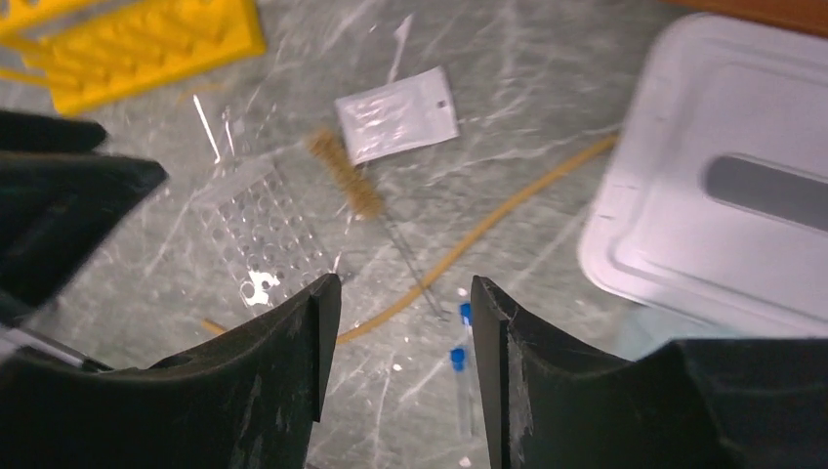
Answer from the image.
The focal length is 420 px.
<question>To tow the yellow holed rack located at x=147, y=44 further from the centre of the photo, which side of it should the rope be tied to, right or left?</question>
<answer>left</answer>
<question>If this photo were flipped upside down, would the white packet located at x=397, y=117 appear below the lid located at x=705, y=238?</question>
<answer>yes</answer>
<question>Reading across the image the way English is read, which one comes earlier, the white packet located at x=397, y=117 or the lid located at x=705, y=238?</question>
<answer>the white packet</answer>
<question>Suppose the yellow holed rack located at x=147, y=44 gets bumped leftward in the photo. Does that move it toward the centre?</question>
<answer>no</answer>
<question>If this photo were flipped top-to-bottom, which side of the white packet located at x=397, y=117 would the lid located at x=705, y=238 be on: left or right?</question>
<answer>right</answer>
